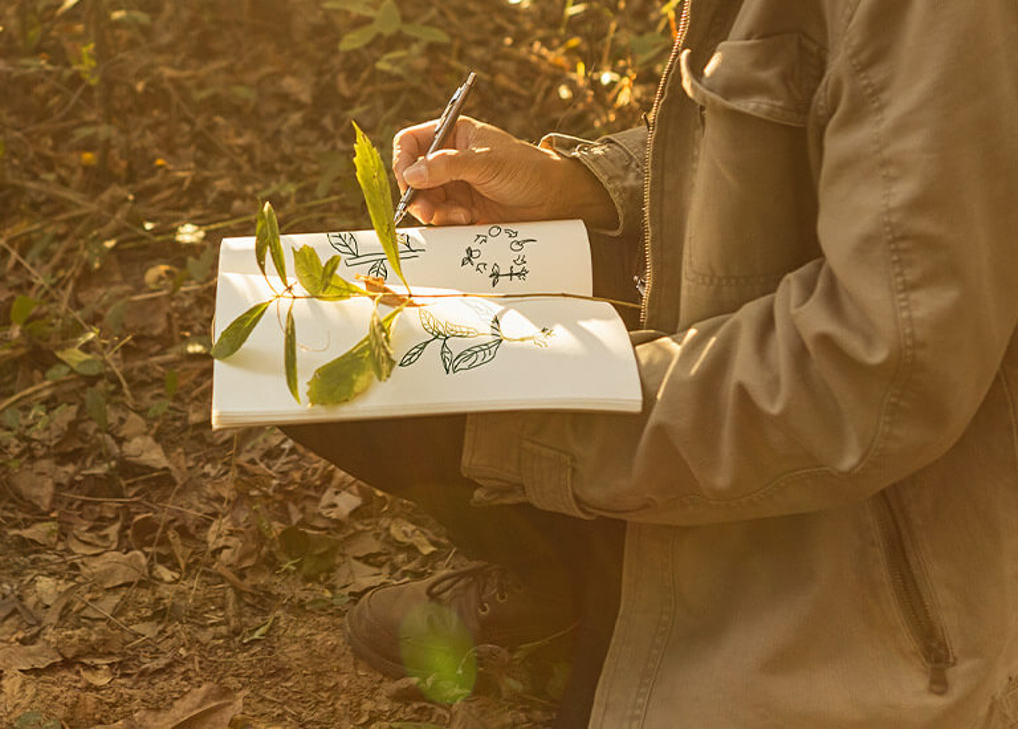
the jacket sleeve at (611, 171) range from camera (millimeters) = 1316
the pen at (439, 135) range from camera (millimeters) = 1307
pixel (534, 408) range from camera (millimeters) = 1042
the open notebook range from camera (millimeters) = 1104
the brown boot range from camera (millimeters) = 1350
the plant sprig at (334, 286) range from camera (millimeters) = 1085
